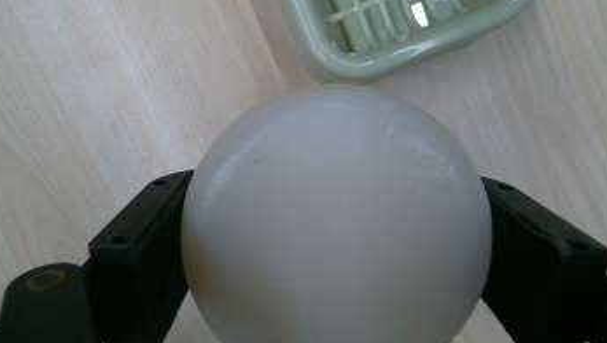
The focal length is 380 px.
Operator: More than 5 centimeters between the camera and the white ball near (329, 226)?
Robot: Yes
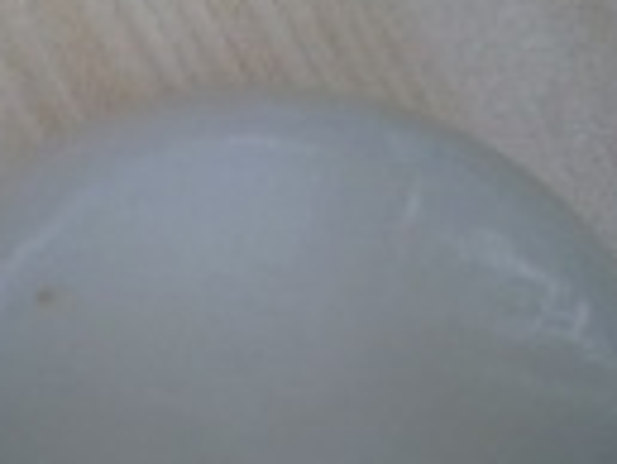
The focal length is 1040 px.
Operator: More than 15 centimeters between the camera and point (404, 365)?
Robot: No
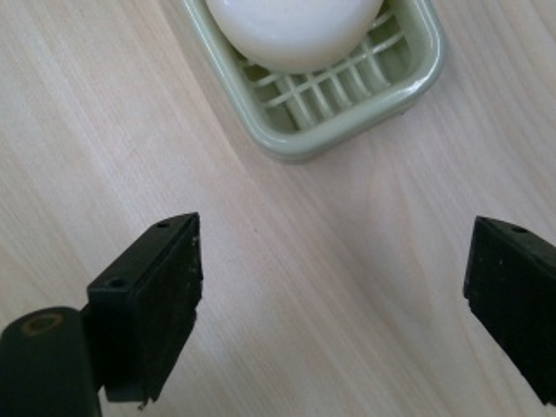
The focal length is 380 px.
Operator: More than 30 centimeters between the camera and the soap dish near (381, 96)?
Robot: No
